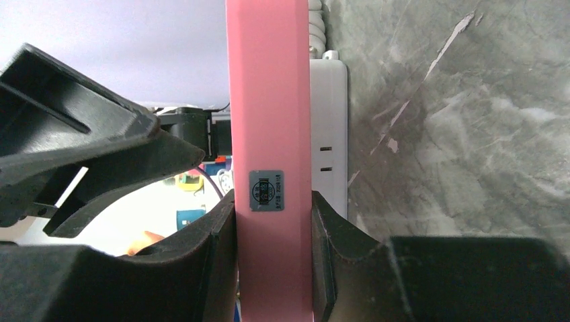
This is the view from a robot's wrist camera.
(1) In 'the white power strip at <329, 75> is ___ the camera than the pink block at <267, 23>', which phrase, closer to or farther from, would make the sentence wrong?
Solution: closer to
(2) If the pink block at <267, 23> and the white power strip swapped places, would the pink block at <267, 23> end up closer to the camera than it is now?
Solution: no
